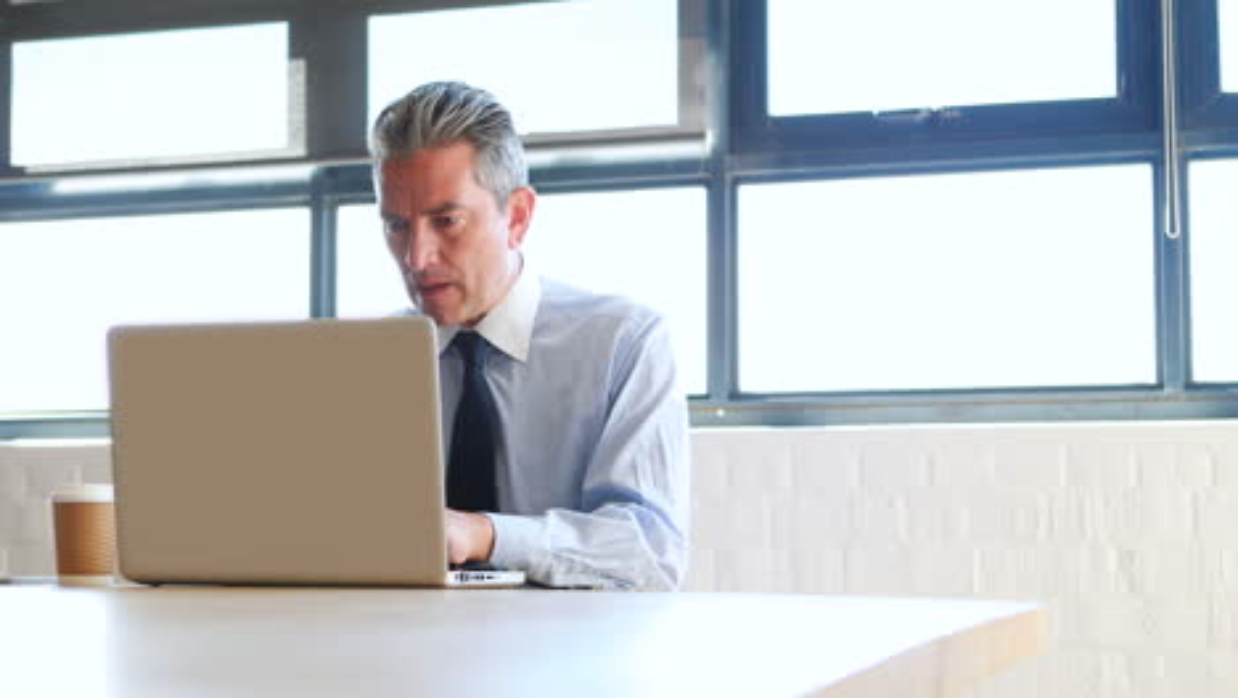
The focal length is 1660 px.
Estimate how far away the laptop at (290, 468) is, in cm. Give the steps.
Edge pixels: (136, 582), (520, 572)
Real span ≈ 32.7 cm
Span in the image = √((520 - 136)² + (582 - 572)²) = 384 px
Depth = focal length · real span / span in the image = 1660 · 32.7 / 384 = 141.4 cm
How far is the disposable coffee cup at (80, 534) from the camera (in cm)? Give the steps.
Edge pixels: (82, 483), (86, 584)
Real span ≈ 11.1 cm
Span in the image = √((86 - 82)² + (584 - 483)²) = 101 px
Depth = focal length · real span / span in the image = 1660 · 11.1 / 101 = 182.4 cm
